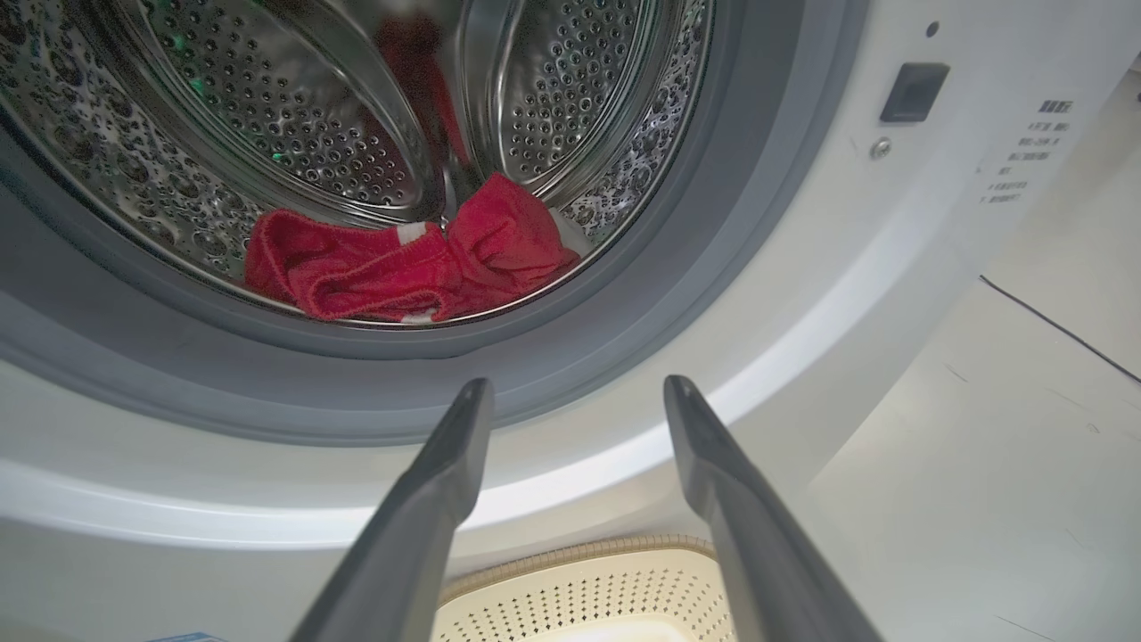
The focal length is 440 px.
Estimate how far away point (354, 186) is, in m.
0.468
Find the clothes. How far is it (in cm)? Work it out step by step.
Pixel: (411, 262)
Edges: (247, 284), (558, 232)
Apparent span = √((558 − 247)² + (284 − 232)²) = 315 px
True span ≈ 17.8 cm
Distance from the camera = focal length × true span / apparent span = 440 × 17.8 / 315 = 24.9 cm
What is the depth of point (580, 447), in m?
0.264
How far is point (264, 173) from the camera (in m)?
0.428
